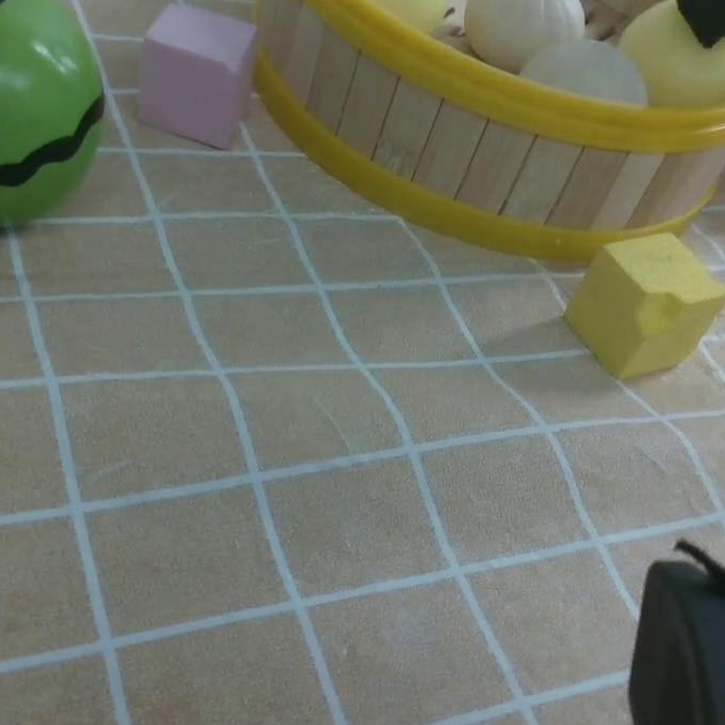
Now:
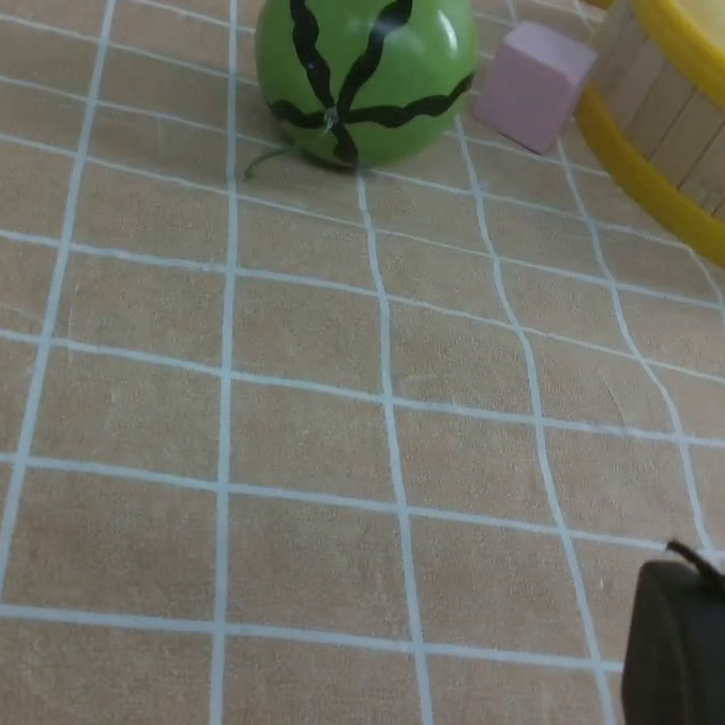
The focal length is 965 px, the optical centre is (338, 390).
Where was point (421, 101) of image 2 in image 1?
[41, 149]
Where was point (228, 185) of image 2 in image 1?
out of view
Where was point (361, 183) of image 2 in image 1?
[14, 243]
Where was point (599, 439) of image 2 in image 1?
[324, 478]
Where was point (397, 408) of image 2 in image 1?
[89, 516]
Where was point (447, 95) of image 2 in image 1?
[71, 135]
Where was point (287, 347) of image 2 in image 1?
out of view
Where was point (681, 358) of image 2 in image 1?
[404, 350]
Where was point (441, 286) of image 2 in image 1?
[126, 346]
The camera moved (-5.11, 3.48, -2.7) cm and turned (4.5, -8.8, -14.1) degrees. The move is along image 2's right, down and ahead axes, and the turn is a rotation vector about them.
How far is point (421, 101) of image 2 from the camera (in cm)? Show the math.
Same point in image 1: (41, 149)
Lens distortion: small
Without the rotation = (41, 149) rotated by (-4.5, 8.8, 14.1) degrees = (254, 189)
Shift in x = 254 − 421 = -167 px
Pixels from centre = 254 − 338 = -84 px
Depth = (focal length × move right − pixels from centre × move ahead) / shift = (965 × (-5.11) − (-84) × (-2.7)) / (-167) = (-4931.15 − 226.8) / (-167) = -5157.95 / (-167) = 30.9 cm
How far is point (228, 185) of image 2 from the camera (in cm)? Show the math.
Same point in image 1: out of view, so can't triangulate
Estimated depth ≈ 32.0 cm
